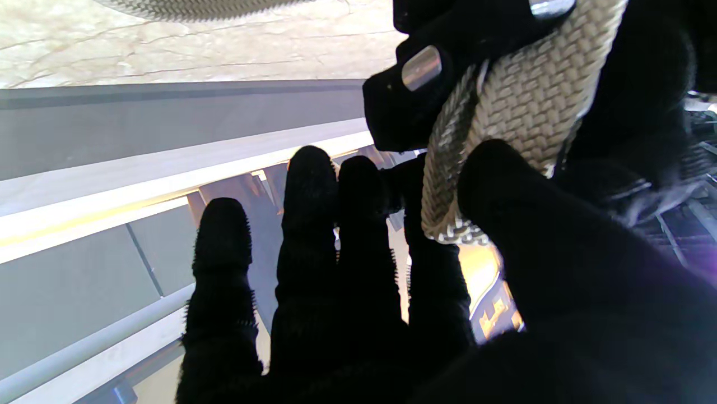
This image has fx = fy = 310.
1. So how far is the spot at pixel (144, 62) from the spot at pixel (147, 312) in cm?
about 25.6 cm
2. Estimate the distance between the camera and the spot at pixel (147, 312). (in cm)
about 30.7 cm
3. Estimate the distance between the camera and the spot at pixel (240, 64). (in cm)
about 40.1 cm
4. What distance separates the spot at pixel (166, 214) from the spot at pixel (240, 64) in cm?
about 21.1 cm
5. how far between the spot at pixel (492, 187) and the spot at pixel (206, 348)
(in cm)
about 9.6 cm
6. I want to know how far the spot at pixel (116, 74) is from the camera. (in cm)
about 31.9 cm
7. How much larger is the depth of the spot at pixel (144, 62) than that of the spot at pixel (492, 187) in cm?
about 24.2 cm
